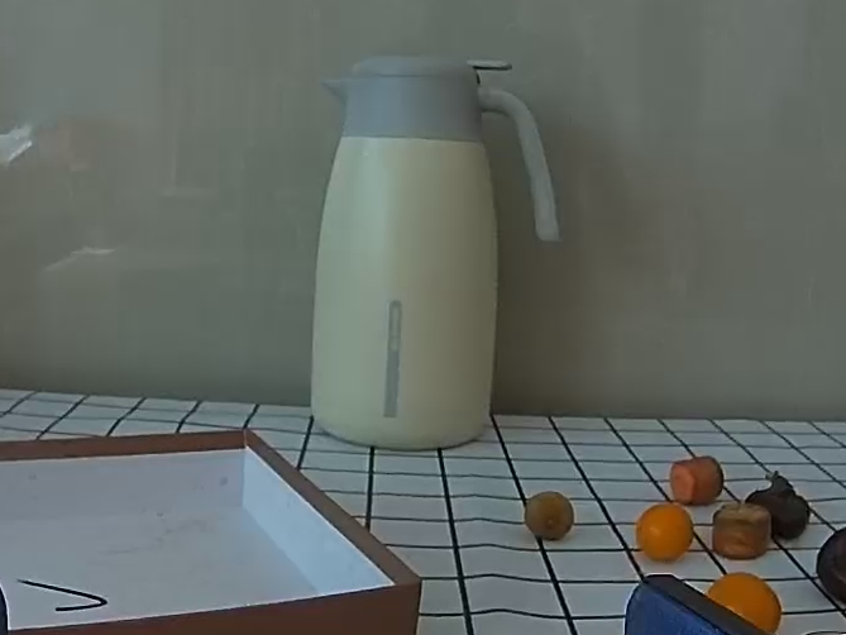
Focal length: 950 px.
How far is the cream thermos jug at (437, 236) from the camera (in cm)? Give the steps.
Real size ~ 27.1 cm
Edge pixels: (427, 447), (447, 59)
Apparent size = sqrt((447 - 427)**2 + (447 - 59)**2) = 389 px
Depth = focal length * real size / apparent size = 950 * 27.1 / 389 = 66.2 cm
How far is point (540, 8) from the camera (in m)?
0.74
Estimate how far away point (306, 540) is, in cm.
44.6
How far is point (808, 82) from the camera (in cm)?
72.5
